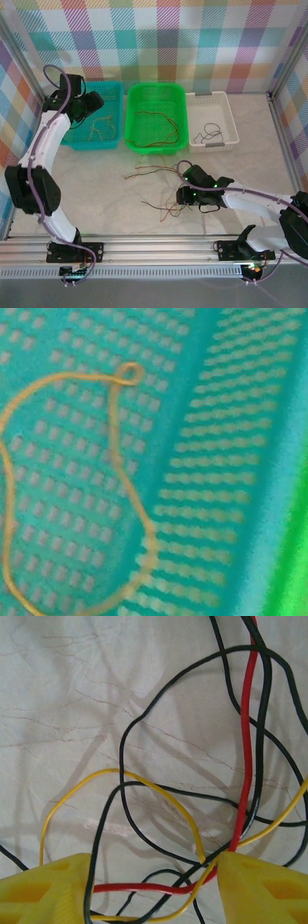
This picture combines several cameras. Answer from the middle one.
In terms of distance to the camera, which is greater: pixel [20, 464] or pixel [281, 431]? Pixel [20, 464].
How far away from the viewer does pixel [68, 579] sit? Measure in cm. 31.0 cm.
Depth of pixel [188, 329] minus depth of pixel [307, 358]? Measure in cm. 8.9 cm.
What's the straight distance from pixel [68, 579] over to pixel [281, 431]? Measure in cm. 15.1 cm.
